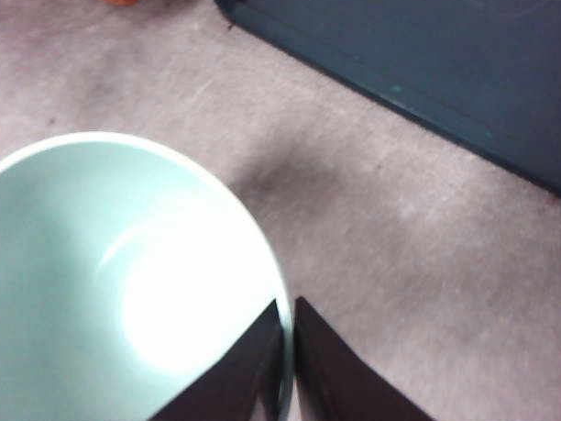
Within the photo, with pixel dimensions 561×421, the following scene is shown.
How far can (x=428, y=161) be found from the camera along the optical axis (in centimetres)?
20.2

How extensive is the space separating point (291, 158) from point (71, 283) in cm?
11.8

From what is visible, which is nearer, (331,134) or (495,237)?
(495,237)

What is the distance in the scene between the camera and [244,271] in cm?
16.0

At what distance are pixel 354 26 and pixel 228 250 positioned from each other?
0.140 meters

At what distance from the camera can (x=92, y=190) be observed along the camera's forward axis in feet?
0.476

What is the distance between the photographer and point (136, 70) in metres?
0.248

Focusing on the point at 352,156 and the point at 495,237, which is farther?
the point at 352,156

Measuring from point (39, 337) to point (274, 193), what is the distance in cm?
12.0

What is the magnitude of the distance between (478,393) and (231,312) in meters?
0.114

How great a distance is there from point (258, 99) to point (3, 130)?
0.165 m

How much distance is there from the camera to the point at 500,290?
0.185 metres

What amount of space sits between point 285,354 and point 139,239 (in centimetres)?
9.1

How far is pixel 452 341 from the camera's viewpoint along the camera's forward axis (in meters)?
0.186

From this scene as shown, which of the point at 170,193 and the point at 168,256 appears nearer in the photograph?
the point at 170,193

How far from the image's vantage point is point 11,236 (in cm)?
14.4

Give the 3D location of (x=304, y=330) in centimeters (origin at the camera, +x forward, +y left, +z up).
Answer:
(9.9, -0.6, -2.9)

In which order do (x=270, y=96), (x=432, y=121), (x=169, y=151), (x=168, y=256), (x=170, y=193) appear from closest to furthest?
(x=169, y=151)
(x=170, y=193)
(x=168, y=256)
(x=432, y=121)
(x=270, y=96)

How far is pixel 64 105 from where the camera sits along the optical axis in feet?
0.837

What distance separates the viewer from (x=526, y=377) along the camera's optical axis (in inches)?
6.96

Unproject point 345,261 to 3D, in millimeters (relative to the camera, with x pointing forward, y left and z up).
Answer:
(202, -32, -25)

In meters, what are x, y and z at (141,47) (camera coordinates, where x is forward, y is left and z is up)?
(0.250, 0.083, 0.098)

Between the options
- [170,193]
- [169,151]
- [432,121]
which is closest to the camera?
[169,151]
